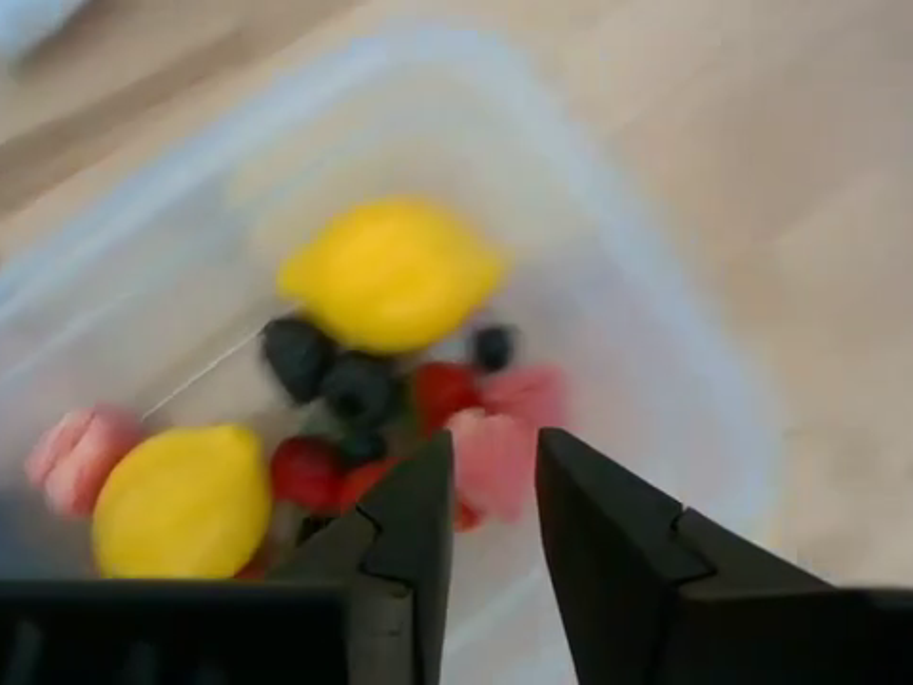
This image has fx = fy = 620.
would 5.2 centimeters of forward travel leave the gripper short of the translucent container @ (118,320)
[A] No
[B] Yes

B

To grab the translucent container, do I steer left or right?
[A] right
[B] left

B

